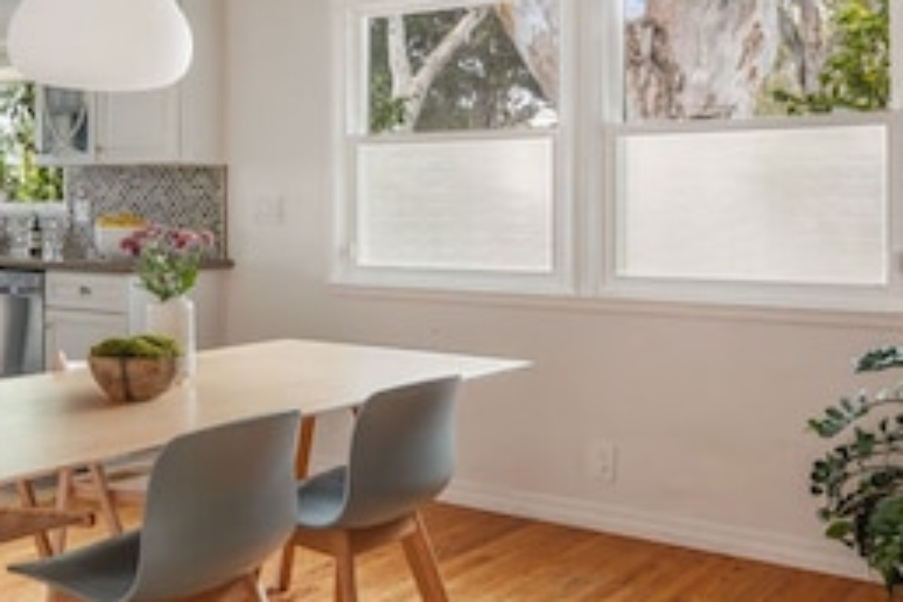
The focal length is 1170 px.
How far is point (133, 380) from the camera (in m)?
2.63
